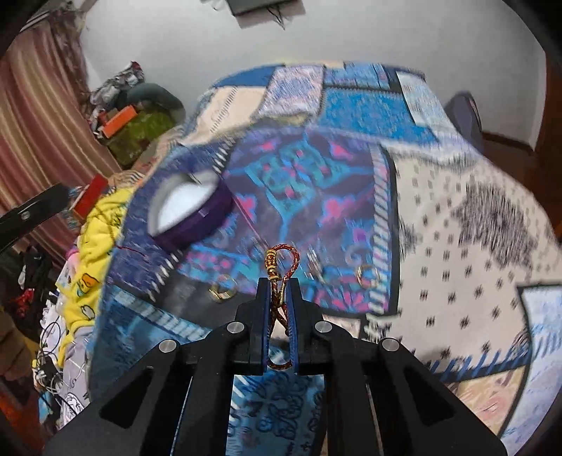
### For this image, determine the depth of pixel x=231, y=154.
approx. 27 centimeters

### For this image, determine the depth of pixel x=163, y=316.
approx. 17 centimeters

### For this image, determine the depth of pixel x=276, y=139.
approx. 27 centimeters

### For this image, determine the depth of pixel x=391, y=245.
approx. 17 centimeters

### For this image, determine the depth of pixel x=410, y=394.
approx. 4 centimeters

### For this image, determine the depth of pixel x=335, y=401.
approx. 4 centimeters

